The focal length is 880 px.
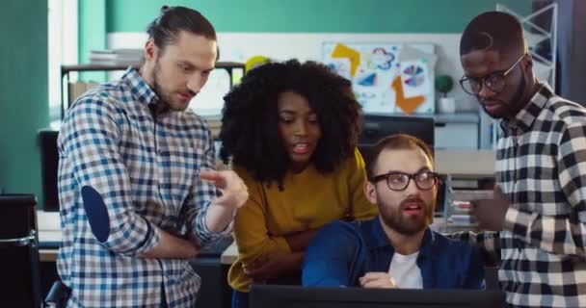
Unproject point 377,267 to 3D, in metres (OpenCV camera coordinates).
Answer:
(0.21, 0.29, 2.22)

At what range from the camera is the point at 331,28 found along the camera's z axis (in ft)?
28.1

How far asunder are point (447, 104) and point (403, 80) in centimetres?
48

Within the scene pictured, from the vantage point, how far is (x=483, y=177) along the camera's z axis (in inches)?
164

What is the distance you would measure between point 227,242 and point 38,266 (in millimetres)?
1289

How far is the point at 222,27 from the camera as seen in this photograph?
8.60m

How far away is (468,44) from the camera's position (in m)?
2.07

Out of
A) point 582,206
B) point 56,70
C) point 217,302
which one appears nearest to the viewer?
point 582,206

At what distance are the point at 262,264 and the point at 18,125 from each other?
362 centimetres

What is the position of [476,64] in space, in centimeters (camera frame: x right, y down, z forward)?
(42, -21, 203)

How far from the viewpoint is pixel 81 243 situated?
2.03 meters

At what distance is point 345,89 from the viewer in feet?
8.60

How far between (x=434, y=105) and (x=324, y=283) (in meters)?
6.50

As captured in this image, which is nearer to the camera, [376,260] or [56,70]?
[376,260]

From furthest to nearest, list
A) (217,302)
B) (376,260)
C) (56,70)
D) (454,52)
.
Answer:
(454,52)
(56,70)
(217,302)
(376,260)

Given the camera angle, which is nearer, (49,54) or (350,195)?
(350,195)

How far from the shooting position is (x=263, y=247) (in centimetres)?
240

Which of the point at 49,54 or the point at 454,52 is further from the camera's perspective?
the point at 454,52

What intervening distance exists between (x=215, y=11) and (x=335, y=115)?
6.28 meters

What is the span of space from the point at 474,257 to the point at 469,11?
6582mm

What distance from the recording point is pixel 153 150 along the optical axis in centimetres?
210

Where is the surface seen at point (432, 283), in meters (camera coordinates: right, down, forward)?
(0.35, 0.32, 2.20)

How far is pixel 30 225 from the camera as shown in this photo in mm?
2430
